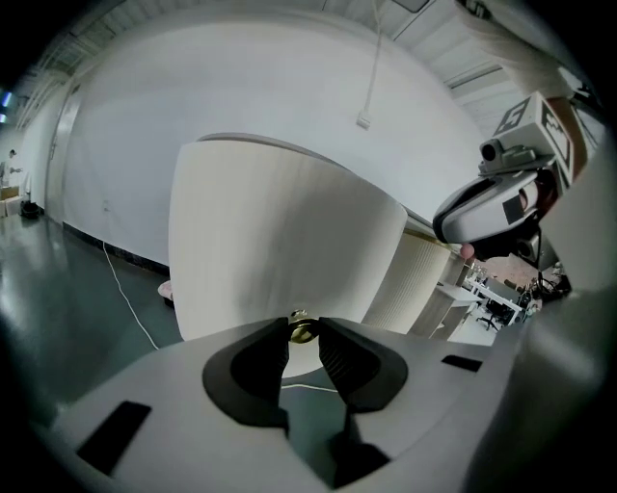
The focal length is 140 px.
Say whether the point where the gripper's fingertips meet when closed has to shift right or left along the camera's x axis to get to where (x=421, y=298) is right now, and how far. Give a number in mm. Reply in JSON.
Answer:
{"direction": "right", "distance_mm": 566}

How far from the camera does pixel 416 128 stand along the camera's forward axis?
803 millimetres

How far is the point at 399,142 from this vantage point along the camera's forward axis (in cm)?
81.6

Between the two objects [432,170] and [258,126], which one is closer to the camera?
[258,126]

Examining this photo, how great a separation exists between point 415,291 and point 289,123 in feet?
3.68

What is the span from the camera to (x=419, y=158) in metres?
0.88

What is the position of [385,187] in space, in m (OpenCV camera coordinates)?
(0.531, -0.415, 0.893)

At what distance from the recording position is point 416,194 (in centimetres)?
95.4

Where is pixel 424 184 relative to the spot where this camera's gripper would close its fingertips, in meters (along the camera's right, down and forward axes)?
(0.943, -0.569, 0.836)

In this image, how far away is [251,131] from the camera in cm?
66.1

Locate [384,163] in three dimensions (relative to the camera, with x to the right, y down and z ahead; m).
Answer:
(0.518, -0.575, 0.844)

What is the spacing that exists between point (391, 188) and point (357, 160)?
1.067 feet

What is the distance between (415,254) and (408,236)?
0.321 feet

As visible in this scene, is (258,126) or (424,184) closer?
(258,126)

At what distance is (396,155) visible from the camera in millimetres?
842

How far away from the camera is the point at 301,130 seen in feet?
2.32

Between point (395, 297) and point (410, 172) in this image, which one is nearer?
point (395, 297)

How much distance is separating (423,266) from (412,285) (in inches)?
4.17

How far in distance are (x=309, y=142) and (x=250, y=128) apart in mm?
354

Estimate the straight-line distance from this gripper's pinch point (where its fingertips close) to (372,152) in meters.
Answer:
1.06

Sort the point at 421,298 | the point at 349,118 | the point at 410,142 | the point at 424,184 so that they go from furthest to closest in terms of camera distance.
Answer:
the point at 424,184 → the point at 410,142 → the point at 349,118 → the point at 421,298

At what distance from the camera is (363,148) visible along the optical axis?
79.5 centimetres

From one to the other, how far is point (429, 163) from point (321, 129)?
0.95 meters

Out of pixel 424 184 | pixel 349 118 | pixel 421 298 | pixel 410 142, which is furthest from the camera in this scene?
pixel 424 184

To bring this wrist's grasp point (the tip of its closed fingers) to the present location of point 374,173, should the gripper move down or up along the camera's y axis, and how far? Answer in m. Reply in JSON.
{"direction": "up", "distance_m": 0.542}

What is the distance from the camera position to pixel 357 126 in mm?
745

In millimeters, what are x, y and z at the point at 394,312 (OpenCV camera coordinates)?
(437, 330, 635)
